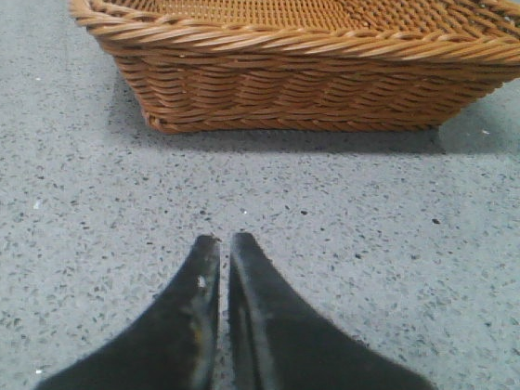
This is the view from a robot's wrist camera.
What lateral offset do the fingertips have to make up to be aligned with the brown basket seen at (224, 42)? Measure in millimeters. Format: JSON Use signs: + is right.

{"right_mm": 2}

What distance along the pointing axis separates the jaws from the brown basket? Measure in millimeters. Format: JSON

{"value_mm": 91}

